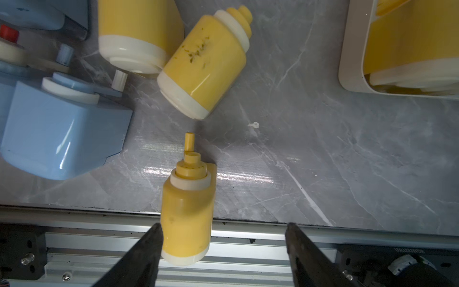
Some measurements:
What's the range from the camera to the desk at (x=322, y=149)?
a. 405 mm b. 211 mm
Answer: b.
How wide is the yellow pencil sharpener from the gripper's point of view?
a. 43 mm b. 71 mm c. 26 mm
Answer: a.
